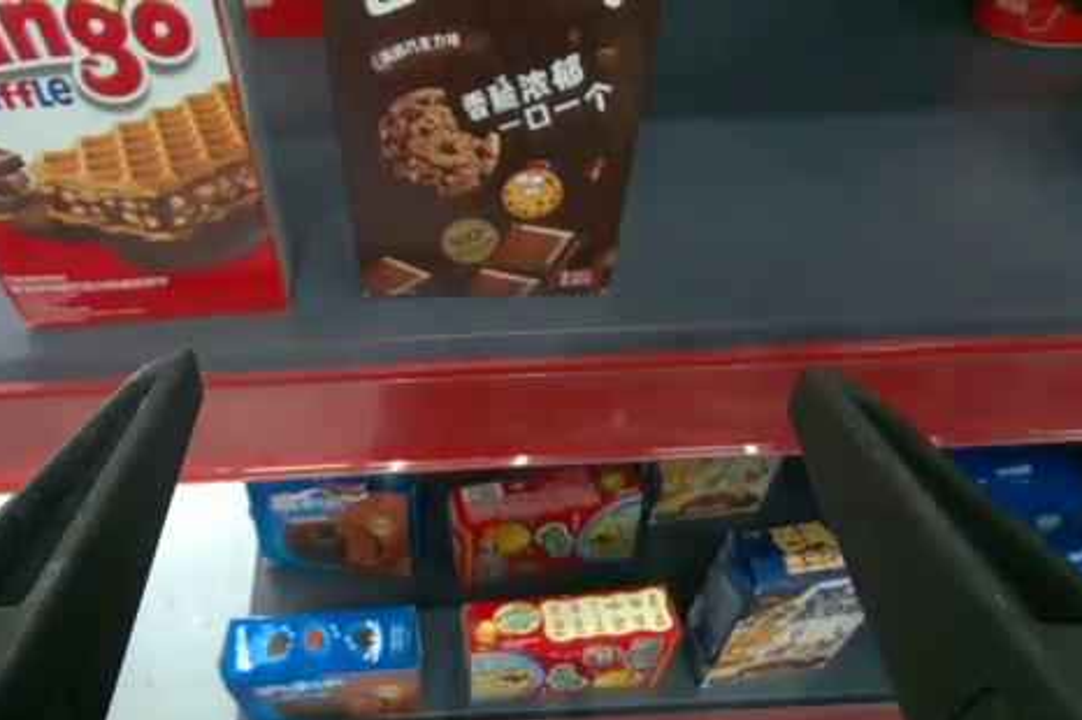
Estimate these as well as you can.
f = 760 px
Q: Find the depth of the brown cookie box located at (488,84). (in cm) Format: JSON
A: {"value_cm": 21.6}
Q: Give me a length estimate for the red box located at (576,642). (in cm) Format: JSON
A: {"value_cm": 15.5}
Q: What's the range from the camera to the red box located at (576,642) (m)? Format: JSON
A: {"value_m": 0.546}
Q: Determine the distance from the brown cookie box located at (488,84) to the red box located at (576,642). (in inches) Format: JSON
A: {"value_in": 16.7}
